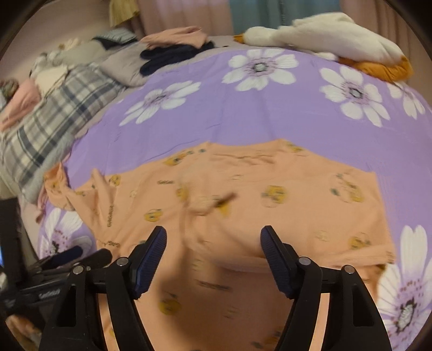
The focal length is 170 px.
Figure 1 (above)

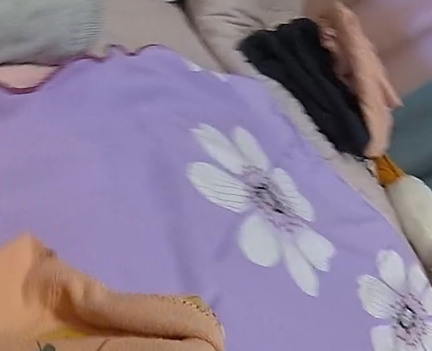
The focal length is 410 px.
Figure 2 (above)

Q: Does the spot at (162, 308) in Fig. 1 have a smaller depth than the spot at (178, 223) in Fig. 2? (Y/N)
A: Y
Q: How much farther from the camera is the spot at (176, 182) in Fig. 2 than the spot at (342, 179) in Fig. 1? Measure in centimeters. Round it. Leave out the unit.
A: 17
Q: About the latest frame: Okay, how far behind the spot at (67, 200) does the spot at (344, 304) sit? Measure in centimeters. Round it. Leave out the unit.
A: 25
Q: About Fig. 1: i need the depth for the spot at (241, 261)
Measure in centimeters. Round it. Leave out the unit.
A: 14
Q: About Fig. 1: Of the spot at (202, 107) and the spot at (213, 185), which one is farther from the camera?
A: spot at (202, 107)
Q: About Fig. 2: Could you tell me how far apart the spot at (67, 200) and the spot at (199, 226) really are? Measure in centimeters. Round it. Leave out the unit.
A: 12
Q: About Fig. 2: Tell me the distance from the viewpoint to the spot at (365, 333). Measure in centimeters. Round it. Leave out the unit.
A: 47
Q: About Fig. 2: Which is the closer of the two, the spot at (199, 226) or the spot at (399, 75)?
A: spot at (199, 226)
